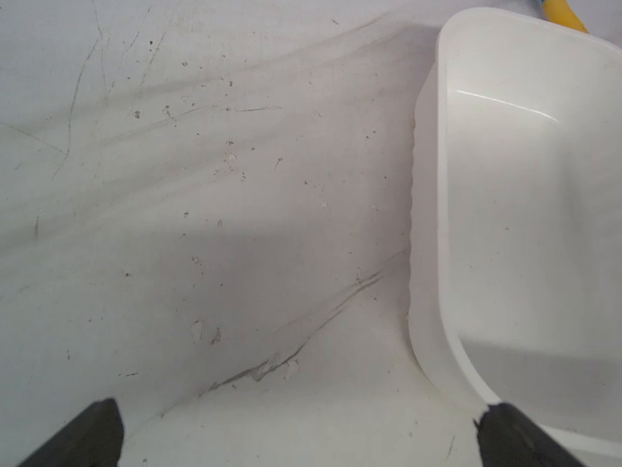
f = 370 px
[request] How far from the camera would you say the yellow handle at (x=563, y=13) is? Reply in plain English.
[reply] It's about 339 mm away.
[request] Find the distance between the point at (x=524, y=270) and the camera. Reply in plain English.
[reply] I'd estimate 255 mm.
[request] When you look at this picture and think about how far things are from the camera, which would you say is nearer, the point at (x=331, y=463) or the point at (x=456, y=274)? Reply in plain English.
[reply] Looks like the point at (x=331, y=463).
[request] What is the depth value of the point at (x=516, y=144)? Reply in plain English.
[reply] Close to 294 mm.
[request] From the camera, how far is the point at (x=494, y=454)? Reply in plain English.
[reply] Somewhere near 95 mm.
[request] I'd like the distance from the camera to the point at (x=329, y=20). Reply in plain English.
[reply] Its depth is about 312 mm.
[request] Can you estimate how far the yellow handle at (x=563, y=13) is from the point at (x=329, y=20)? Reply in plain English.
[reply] Just about 221 mm.
